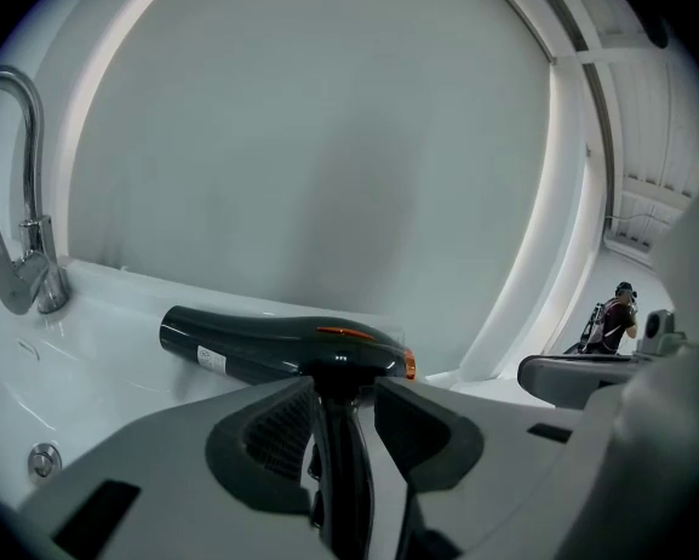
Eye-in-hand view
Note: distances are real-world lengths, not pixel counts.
As the crow flies, point (405, 228) to point (359, 209) is 0.126 m.
In this image, the depth of point (359, 209) is roughly 0.364 m.
Relative to the camera, point (326, 344) sits at a depth of 0.121 m.
The estimated depth of point (238, 224) from the camera is 0.298 m.
Point (405, 228) is at a depth of 0.419 m.
Looking at point (242, 245) and point (479, 232), what sits nearer the lens is point (242, 245).
Measured in 3D, the distance from point (326, 344) to point (430, 273) is 0.463 m.
